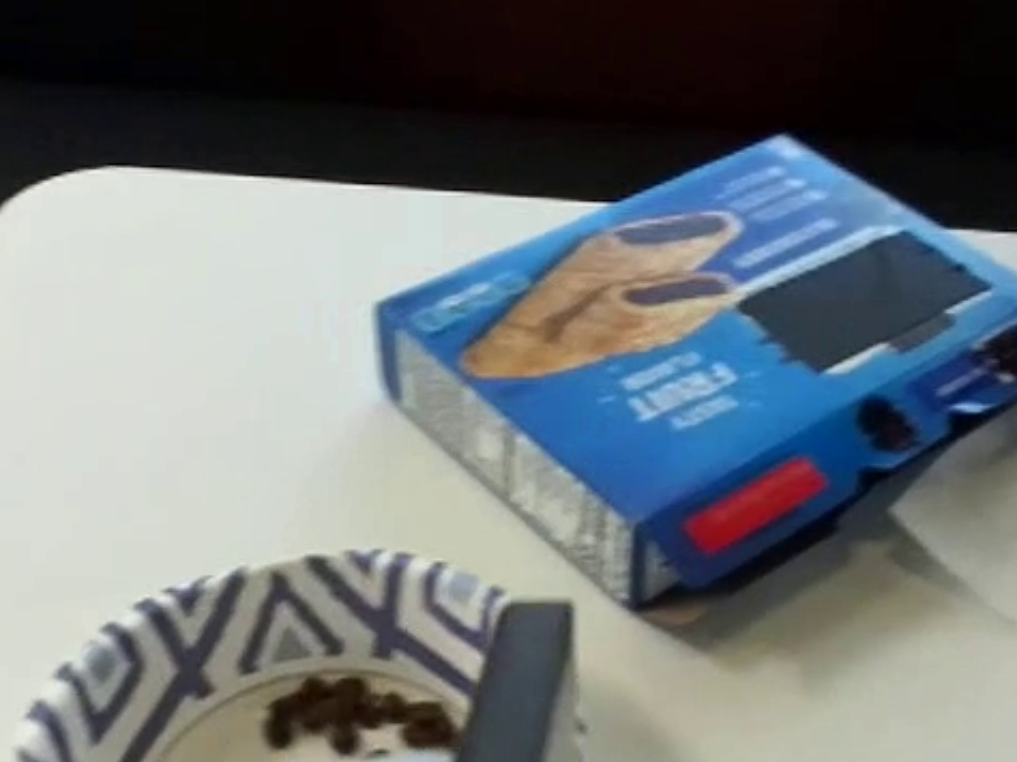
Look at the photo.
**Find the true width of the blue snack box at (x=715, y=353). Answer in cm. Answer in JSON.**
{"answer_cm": 20.4}

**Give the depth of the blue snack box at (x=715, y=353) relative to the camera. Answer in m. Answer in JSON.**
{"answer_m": 0.524}

